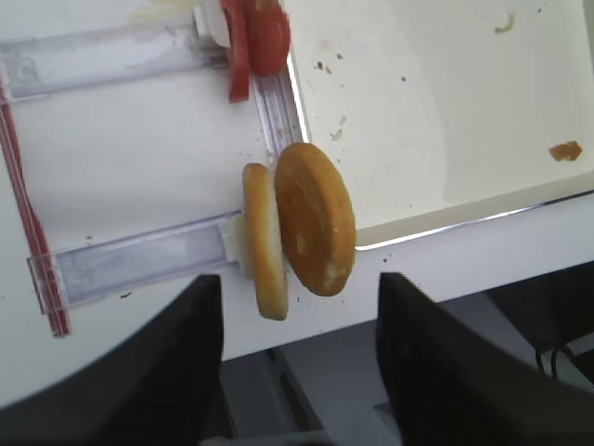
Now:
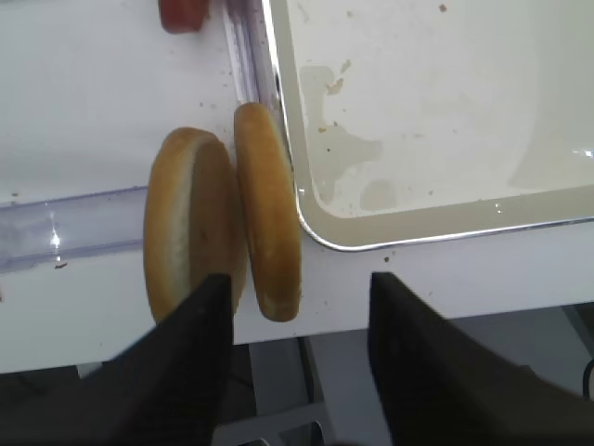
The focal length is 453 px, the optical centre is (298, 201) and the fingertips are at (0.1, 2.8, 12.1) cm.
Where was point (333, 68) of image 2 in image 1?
[335, 121]
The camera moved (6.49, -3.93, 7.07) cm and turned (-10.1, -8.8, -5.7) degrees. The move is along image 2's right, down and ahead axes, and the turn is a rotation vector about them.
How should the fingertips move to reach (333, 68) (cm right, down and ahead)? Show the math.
Same point in image 1: (335, 121)
Lens distortion: small
Without the rotation = (335, 121) rotated by (10.1, 8.8, 5.7) degrees = (423, 40)
Disparity in x = 423 - 333 = 90 px
Pixels from centre = 423 - 298 = 125 px
Depth = (focal length × move right - pixels from centre × move ahead) / disparity = (453 × 6.49 - 125 × 7.07) / 90 = (2939.97 - 883.75) / 90 = 2056.22 / 90 = 22.8 cm
Right of the camera = (x - centre x) × depth / focal length = (333 - 298) × 22.8 / 453 = 1.8 cm
Down from the camera = (y - centre y) × depth / focal length = (68 - 201) × 22.8 / 453 = -6.7 cm
From the fingertips = (right, down, depth) - fingertips = (1.8, -6.7, 22.8) - (0.1, 2.8, 12.1) = (1.7, -9.5, 10.7) cm
Between the fingers? no
